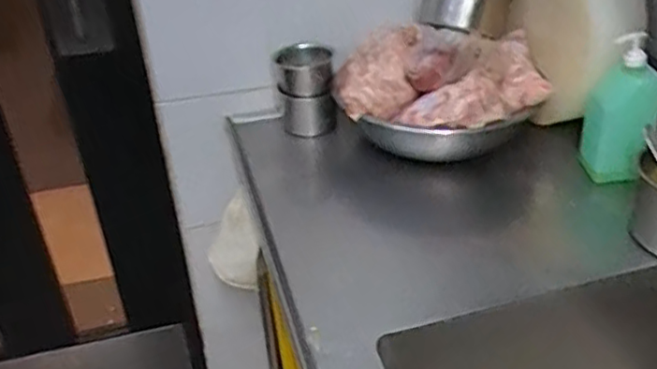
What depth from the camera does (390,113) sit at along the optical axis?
110.2 cm

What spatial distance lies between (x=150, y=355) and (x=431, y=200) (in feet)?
2.981

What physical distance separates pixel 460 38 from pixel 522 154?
0.228 metres

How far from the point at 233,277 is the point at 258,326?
1.461ft

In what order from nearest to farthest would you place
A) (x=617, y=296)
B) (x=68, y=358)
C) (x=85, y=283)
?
(x=617, y=296)
(x=68, y=358)
(x=85, y=283)

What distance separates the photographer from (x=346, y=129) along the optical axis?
1.270 metres

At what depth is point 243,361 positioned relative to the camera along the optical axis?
171.6 centimetres

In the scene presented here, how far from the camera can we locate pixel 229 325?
64.75 inches

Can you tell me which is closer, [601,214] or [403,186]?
[601,214]

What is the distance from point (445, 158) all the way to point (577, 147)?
8.62 inches

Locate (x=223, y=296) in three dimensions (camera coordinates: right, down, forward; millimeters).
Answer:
(-256, 272, 1570)

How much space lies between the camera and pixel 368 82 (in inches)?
43.17

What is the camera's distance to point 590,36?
3.397 ft

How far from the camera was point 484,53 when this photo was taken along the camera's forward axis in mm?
1112

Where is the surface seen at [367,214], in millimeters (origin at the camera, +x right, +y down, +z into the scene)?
(67, 52, 1113)

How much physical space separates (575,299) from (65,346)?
1195 mm

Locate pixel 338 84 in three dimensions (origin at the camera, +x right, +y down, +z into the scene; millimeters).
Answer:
(17, -174, 1124)

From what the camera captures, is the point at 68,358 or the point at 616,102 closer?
the point at 616,102

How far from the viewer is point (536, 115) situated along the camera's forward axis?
3.638ft

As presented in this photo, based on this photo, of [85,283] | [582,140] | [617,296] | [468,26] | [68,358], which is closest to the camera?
[617,296]

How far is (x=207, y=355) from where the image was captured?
5.494ft

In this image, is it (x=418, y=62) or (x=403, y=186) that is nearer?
(x=418, y=62)

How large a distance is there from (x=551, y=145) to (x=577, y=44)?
0.577 feet
